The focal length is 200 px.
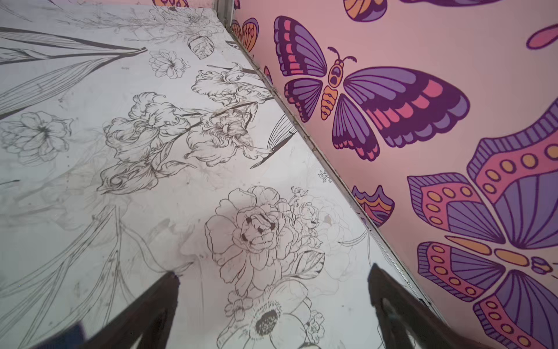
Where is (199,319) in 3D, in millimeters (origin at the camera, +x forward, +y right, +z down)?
(171, -65, 121)

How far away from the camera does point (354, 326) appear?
0.679ft

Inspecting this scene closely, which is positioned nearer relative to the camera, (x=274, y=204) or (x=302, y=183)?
(x=274, y=204)

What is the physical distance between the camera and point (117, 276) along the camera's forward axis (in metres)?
0.168

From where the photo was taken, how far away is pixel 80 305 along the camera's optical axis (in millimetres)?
153

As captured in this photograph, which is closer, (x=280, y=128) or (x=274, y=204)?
(x=274, y=204)

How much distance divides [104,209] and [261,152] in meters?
0.183

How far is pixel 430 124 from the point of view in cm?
22.4

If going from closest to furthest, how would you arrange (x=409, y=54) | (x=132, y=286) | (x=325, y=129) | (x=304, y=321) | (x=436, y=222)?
1. (x=132, y=286)
2. (x=304, y=321)
3. (x=409, y=54)
4. (x=436, y=222)
5. (x=325, y=129)

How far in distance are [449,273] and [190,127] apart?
0.387 metres

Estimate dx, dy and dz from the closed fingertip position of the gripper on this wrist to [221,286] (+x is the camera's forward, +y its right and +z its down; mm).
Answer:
(93, -50, 52)

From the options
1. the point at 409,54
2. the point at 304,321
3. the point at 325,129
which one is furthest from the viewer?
the point at 325,129

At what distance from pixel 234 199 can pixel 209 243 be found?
5.3 cm

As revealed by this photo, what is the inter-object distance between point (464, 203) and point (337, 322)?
7.38 inches

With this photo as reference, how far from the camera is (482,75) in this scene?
180 millimetres

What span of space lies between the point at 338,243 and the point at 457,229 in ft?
0.462

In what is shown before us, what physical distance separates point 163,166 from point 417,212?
0.329m

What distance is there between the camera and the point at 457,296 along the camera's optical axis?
256 mm

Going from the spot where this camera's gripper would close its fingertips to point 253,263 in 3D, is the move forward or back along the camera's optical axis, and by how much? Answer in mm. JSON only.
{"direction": "forward", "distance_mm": 111}

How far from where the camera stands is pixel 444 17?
0.188 m

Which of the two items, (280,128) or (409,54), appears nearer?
(409,54)

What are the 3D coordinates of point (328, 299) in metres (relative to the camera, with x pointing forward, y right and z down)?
(0.212, 0.059, 0.129)

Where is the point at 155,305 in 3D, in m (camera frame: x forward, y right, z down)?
(0.078, -0.047, 0.050)

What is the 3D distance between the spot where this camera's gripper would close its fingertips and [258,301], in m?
0.118

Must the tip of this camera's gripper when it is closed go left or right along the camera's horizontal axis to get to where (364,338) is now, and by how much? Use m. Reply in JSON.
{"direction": "right", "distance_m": 0.094}

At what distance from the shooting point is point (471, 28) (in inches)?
6.95

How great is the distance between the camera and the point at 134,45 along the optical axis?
307mm
